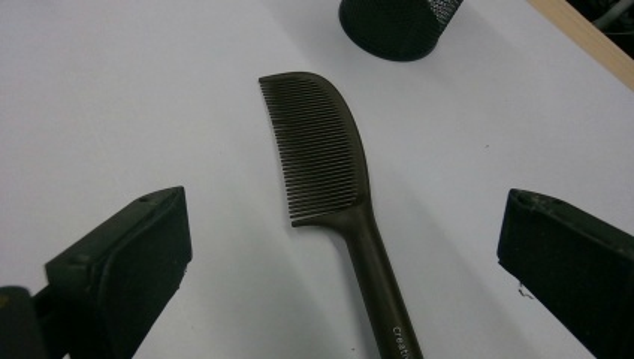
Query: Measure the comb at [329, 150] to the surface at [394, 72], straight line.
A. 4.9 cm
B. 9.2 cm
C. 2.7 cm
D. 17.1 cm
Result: B
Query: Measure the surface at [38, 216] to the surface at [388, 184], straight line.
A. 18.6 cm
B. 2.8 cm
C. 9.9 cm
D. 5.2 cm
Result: A
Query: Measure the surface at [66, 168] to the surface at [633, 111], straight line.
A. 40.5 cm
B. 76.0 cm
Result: A
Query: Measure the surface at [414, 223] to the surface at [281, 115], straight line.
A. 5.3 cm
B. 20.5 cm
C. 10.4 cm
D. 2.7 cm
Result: C
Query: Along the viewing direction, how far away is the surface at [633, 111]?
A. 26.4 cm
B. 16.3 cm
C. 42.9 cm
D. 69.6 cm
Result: A
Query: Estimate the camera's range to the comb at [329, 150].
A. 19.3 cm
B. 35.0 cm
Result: A
